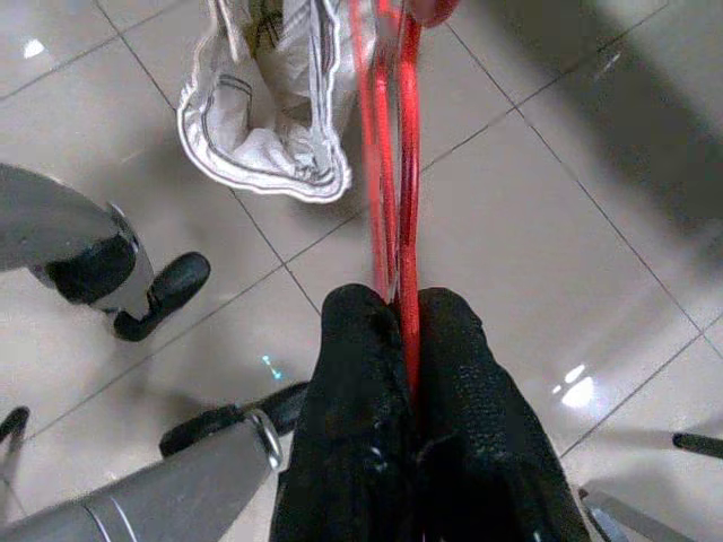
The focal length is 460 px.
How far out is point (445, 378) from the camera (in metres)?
0.07

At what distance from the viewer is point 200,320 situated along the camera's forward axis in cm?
73.7

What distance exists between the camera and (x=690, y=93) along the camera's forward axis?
91.8cm

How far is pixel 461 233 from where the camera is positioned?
2.689 ft

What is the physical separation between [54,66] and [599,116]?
1026mm

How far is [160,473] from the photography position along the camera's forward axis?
0.29 metres

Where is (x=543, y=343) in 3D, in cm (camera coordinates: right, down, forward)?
(31.3, 13.0, 79.6)

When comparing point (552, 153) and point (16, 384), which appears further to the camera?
point (552, 153)

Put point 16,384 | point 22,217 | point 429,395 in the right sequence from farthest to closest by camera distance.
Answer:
point 16,384 > point 22,217 > point 429,395

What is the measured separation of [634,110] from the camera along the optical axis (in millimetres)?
904

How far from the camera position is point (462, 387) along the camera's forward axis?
64 millimetres

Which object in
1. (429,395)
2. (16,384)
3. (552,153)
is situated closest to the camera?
(429,395)

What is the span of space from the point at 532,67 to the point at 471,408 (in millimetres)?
992

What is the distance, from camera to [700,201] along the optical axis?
34.68 inches

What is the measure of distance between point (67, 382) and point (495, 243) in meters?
0.74

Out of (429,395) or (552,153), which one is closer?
(429,395)

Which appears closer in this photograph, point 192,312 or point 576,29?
point 192,312

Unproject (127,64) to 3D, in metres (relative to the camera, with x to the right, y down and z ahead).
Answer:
(-0.432, -0.373, 0.827)

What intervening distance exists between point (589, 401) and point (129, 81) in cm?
98.7

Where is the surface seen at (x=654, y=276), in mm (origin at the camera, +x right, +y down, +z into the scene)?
(537, 13, 843)

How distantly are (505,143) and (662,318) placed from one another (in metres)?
0.43

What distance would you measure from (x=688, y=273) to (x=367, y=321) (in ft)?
3.22

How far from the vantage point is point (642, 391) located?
79.0 centimetres
